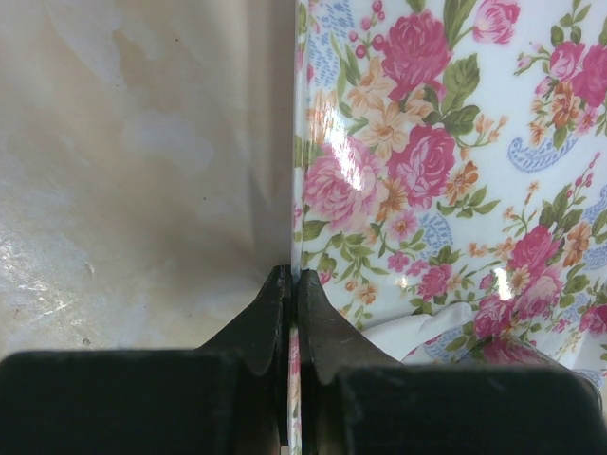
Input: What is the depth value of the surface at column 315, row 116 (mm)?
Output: Roughly 124 mm
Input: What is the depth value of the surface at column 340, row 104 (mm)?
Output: Roughly 125 mm
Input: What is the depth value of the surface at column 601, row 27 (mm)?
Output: Roughly 152 mm
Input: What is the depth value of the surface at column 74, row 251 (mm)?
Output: Roughly 116 mm
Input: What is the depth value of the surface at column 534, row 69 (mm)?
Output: Roughly 147 mm
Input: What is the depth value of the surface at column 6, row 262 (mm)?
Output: Roughly 109 mm
